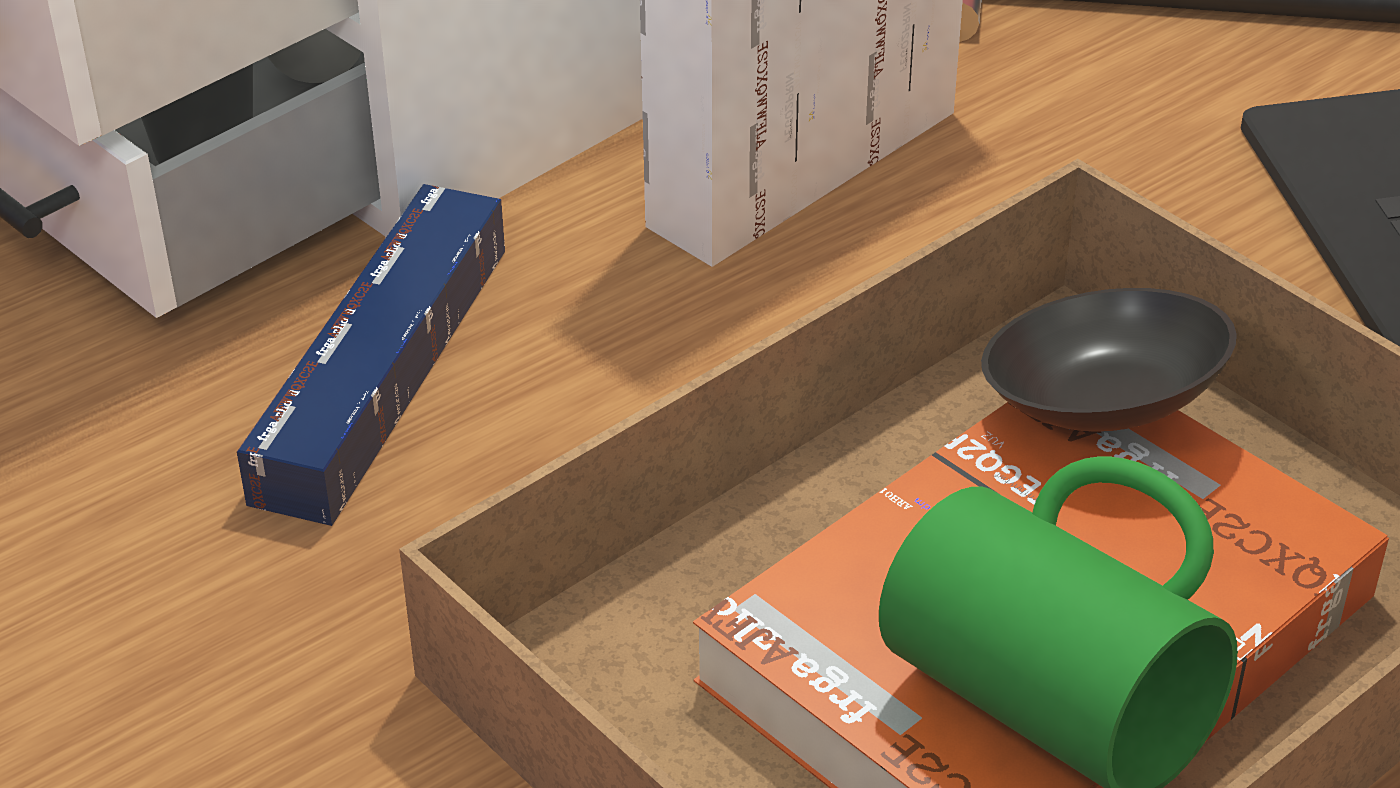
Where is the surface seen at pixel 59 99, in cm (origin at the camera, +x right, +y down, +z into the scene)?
(-28.3, -13.0, 105.4)

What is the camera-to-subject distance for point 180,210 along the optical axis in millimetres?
1127

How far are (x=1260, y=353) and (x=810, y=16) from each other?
10.66 inches

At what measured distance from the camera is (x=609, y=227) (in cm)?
122.9

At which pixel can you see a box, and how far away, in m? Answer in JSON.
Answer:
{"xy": [371, 356], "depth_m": 1.099}

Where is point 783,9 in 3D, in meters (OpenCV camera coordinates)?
(0.040, -0.185, 1.143)

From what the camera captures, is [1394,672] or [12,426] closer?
[1394,672]

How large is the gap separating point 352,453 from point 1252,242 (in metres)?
0.474

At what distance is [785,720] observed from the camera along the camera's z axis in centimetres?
95.2

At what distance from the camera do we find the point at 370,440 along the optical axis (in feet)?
3.565

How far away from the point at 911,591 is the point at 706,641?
0.108 metres

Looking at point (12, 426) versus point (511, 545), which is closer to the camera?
point (511, 545)

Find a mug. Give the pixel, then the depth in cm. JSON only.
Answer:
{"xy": [1065, 627], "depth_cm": 85.7}

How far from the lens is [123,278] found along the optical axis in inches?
45.42

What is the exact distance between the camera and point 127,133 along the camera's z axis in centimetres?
126.1

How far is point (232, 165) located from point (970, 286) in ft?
1.169

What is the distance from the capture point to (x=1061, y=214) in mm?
1150

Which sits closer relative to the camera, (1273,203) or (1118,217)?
(1118,217)

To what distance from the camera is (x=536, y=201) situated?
4.088 feet
